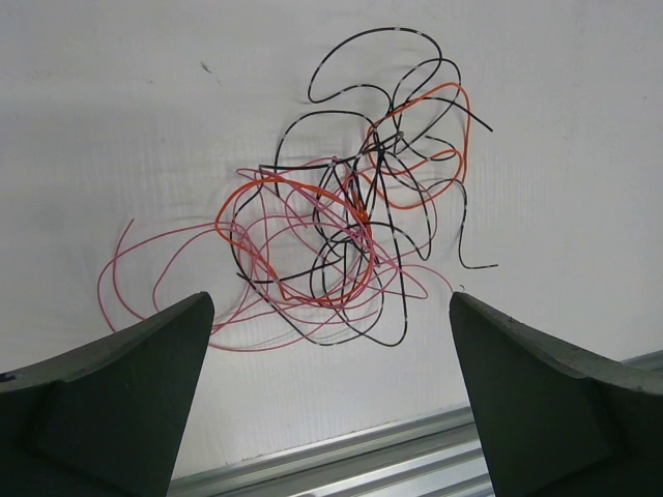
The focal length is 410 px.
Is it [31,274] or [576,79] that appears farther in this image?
[576,79]

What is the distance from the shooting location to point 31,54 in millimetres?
220

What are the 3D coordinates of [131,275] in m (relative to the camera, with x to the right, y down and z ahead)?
(-0.119, 0.010, 0.255)

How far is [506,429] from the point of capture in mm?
101

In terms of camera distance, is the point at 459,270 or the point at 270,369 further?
the point at 459,270

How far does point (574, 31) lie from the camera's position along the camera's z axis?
1.057ft

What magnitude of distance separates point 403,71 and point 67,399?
28.6 cm

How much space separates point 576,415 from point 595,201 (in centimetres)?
36.6

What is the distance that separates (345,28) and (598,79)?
23.5 centimetres

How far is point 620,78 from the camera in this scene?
1.128ft

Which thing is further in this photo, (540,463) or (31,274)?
(31,274)

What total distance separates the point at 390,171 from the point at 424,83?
6.4 cm

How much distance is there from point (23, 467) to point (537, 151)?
1.226 ft

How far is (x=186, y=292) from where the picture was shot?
0.27 m

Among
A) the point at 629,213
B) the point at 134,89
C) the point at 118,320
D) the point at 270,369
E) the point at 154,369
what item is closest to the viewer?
the point at 154,369

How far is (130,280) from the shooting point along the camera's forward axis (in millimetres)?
255

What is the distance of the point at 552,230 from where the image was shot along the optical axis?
0.35 meters

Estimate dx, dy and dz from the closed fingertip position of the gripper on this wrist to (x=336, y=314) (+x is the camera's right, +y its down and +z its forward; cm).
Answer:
(1.3, 2.3, 15.0)

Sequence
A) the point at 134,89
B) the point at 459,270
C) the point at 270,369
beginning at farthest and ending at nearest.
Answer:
the point at 459,270 > the point at 270,369 > the point at 134,89

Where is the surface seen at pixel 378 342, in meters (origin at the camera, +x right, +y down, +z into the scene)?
(0.045, 0.065, 0.319)

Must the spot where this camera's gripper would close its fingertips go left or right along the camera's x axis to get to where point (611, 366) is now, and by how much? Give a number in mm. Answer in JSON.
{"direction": "right", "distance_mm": 61}

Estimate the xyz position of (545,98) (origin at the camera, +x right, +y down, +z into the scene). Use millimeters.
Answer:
(187, -134, 326)

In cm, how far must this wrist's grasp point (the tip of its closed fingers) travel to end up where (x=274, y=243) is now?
13.7

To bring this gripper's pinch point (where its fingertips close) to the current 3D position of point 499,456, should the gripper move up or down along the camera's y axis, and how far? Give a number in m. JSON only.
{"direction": "down", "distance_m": 0.034}

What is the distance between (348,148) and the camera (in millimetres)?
283

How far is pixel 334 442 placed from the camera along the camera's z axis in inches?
12.81

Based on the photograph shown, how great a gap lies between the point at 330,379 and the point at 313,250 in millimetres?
103
